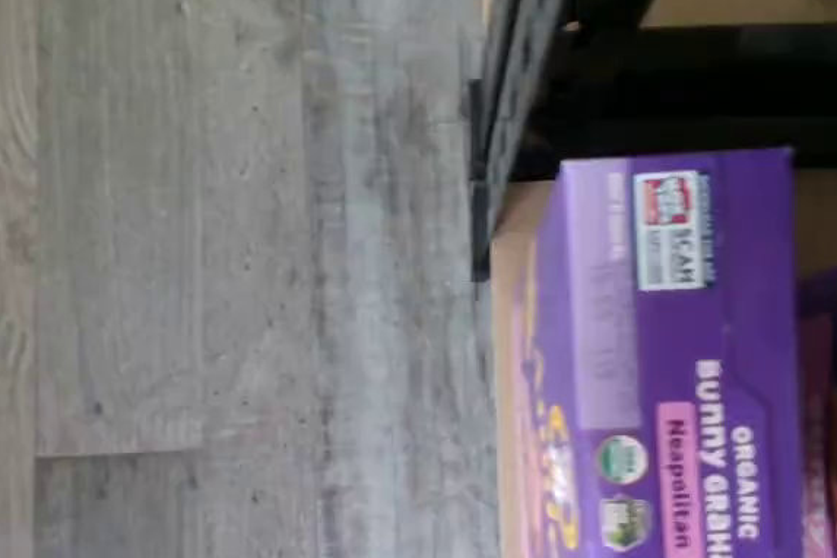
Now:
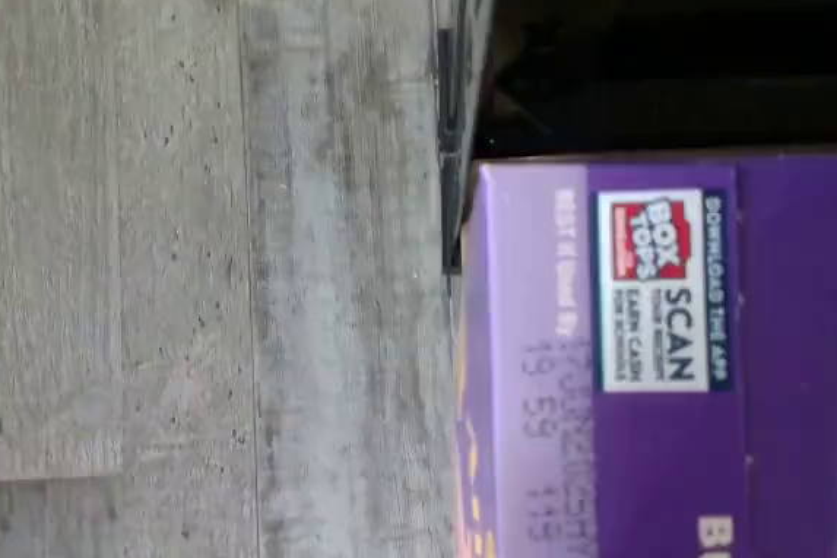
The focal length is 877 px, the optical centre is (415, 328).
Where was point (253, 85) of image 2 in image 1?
[314, 126]
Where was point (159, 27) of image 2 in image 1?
[237, 78]
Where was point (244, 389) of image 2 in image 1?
[305, 377]
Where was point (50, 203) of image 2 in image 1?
[144, 223]
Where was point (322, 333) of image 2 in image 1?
[370, 331]
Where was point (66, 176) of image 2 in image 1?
[158, 200]
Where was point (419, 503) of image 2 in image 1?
[452, 473]
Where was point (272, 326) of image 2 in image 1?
[328, 325]
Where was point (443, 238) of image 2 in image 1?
[473, 250]
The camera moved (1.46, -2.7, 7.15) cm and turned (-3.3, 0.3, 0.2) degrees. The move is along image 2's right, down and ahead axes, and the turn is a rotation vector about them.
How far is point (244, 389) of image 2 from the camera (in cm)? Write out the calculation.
Match in image 1: (305, 377)
Lens distortion: small
With the camera's turn undone = (305, 377) rotated by (3.3, -0.3, -0.2) degrees = (301, 327)
Shift in y = 327 - 389 = -62 px
Pixels from centre = 327 - 328 = -1 px
Depth = (focal length * move down - pixels from centre * move ahead) / shift = (877 * (-2.7) - (-1) * 7.15) / (-62) = (-2367.9 - (-7.15)) / (-62) = -2360.75 / (-62) = 38.1 cm
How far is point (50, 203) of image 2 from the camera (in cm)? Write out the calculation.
Match in image 1: (144, 223)
Lens distortion: small
With the camera's turn undone = (144, 223) rotated by (3.3, -0.3, -0.2) degrees = (136, 172)
Shift in x = 136 - 50 = 86 px
Pixels from centre = 136 - 415 = -279 px
Depth = (focal length * move right - pixels from centre * move ahead) / shift = (877 * 1.46 - (-279) * 7.15) / 86 = (1280.42 - (-1994.85)) / 86 = 3275.27 / 86 = 38.1 cm
